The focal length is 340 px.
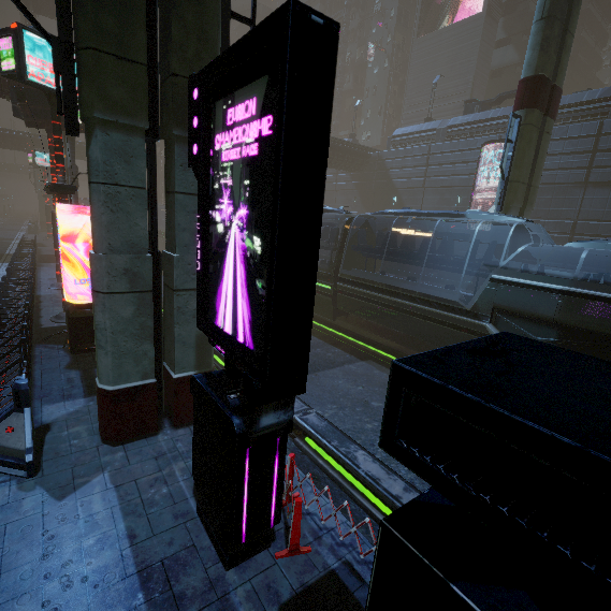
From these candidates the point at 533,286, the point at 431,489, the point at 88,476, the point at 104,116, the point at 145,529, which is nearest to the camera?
the point at 431,489

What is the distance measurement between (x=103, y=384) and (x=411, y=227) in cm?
3103

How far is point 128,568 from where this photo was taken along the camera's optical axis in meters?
4.31

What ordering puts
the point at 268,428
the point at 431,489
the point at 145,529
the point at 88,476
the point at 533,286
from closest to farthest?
1. the point at 431,489
2. the point at 268,428
3. the point at 145,529
4. the point at 88,476
5. the point at 533,286

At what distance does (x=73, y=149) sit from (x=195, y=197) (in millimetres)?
21416

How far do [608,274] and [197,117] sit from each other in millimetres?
11259

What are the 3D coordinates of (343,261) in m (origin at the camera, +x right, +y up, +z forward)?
(1.64, 1.93, 15.08)

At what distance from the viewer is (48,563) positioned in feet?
14.0

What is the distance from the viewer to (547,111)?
43.9 feet

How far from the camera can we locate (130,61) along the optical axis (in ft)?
17.1

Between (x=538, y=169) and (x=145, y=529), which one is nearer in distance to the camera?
(x=145, y=529)

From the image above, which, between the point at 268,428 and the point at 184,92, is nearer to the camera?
the point at 268,428

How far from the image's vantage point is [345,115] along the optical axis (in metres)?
57.7

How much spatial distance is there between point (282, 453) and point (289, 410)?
31.3 inches

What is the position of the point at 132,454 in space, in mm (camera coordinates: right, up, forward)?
(-3212, -2773, 6316)

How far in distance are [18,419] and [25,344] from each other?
8.75ft

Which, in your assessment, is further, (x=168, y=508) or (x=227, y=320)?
(x=168, y=508)

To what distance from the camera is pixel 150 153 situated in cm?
614

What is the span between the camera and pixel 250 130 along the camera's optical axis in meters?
3.41

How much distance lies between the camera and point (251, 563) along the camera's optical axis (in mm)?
4534

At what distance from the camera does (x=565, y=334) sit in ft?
29.4

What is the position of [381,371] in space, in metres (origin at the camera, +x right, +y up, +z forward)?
(3.06, -2.63, 13.81)

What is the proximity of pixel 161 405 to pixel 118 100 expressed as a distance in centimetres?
569
